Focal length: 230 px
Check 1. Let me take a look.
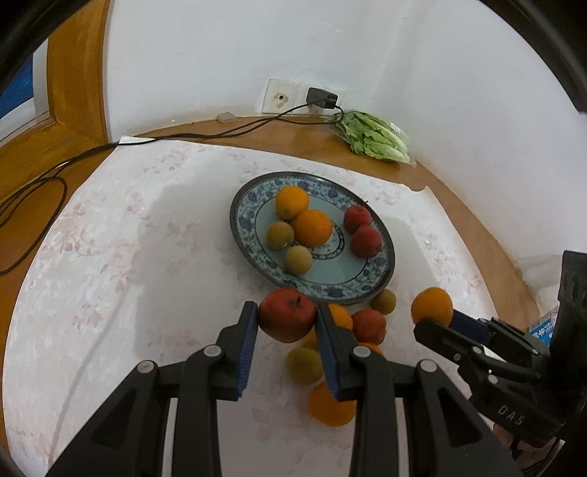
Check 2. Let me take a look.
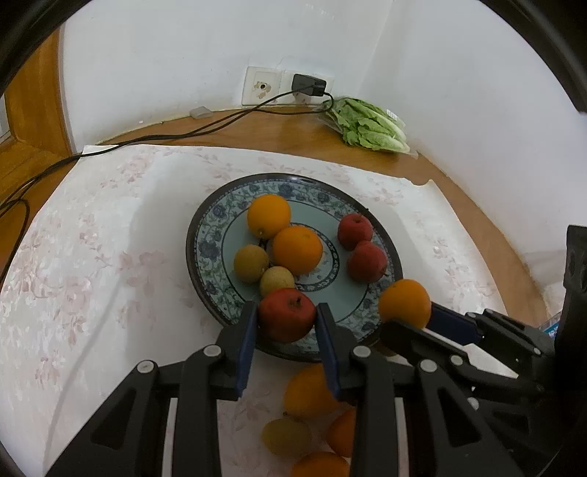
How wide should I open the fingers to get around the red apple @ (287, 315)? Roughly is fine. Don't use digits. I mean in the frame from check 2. three centimetres
